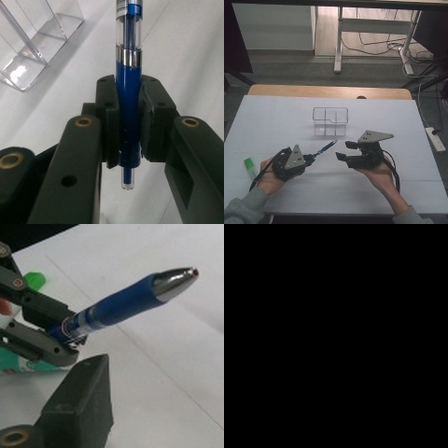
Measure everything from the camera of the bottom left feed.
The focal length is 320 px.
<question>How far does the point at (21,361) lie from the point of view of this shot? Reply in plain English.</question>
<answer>The camera is 11.3 inches from the point at (21,361).</answer>
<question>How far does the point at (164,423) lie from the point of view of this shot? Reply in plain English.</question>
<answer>The camera is 8.8 inches from the point at (164,423).</answer>
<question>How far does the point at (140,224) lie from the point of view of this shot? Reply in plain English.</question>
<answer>The camera is 18.5 inches from the point at (140,224).</answer>
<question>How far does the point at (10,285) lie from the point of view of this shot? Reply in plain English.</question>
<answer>The camera is 7.6 inches from the point at (10,285).</answer>
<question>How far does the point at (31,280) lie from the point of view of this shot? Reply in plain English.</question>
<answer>The camera is 15.8 inches from the point at (31,280).</answer>
